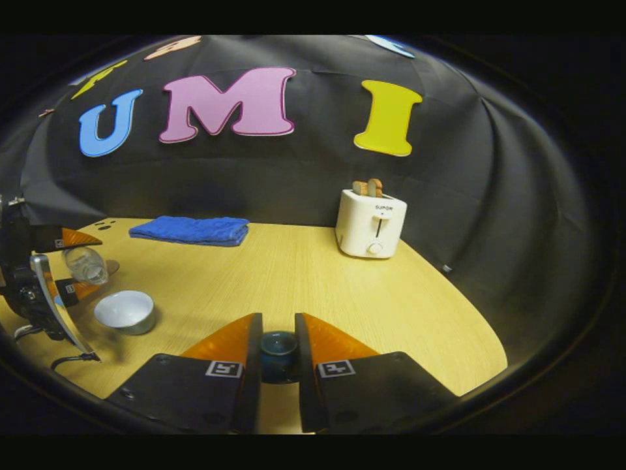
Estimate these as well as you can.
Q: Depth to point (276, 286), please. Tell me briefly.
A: 33 cm.
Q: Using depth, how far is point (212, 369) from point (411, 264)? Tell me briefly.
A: Just about 49 cm.
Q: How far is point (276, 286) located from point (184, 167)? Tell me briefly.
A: Looks like 48 cm.
